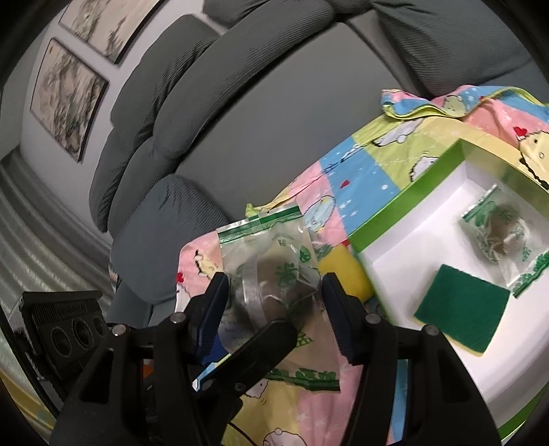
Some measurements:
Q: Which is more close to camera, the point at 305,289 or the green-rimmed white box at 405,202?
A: The point at 305,289.
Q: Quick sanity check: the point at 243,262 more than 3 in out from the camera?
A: Yes.
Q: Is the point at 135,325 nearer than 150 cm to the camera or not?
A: Yes.
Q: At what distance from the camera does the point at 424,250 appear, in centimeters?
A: 20.8 cm.
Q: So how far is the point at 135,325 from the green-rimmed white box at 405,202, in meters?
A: 1.217 m.
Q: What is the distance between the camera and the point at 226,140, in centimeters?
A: 60.8 cm.
